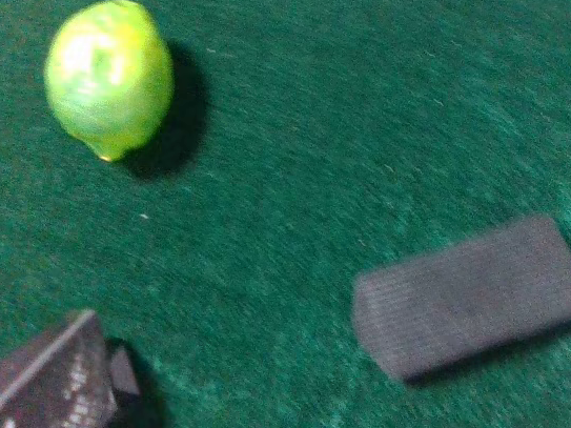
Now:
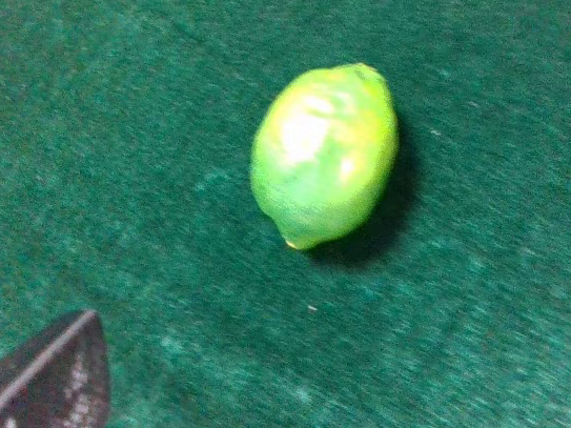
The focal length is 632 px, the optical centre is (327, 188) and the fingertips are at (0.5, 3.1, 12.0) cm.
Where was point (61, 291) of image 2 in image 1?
out of view
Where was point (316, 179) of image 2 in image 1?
[94, 81]
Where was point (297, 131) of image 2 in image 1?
[71, 51]
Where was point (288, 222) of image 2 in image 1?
[85, 127]
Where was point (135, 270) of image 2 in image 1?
out of view
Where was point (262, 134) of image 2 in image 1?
[48, 65]
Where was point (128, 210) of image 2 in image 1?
out of view
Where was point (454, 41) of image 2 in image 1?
out of view
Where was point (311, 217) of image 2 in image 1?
[98, 114]
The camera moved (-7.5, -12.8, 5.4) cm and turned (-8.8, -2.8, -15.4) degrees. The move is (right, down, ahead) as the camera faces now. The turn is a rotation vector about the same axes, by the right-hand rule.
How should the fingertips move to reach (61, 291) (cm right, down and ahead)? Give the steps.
In image 1: out of view, so can't triangulate
Depth ≈ 33.9 cm
Right of the camera ≈ -14.1 cm
Down from the camera ≈ 5.5 cm
From the fingertips = (right, down, depth) - fingertips = (-14.1, 5.5, 33.9) - (0.5, 3.1, 12.0) = (-14.6, 2.4, 21.9) cm
Between the fingers? no
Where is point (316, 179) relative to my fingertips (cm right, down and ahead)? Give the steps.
In image 1: (94, 81)
Lens distortion: small
Corrected for the turn = (94, 81) rotated by (8.8, 2.8, 15.4) degrees = (169, -76)
Parallax in y = -76 - 179 = -255 px
Pixels from centre = -76 - 188 = -264 px
Depth = (focal length * move down - pixels from centre * move ahead) / parallax = (632 * (-12.8) - (-264) * 5.4) / (-255) = (-8089.6 - (-1425.6)) / (-255) = -6664 / (-255) = 26.1 cm
Right of the camera = (x - centre x) * depth / focal length = (316 - 327) * 26.1 / 632 = -0.5 cm
Down from the camera = (y - centre y) * depth / focal length = (179 - 188) * 26.1 / 632 = -0.4 cm
From the fingertips = (right, down, depth) - fingertips = (-0.5, -0.4, 26.1) - (0.5, 3.1, 12.0) = (-1.0, -3.5, 14.1) cm
Between the fingers? no
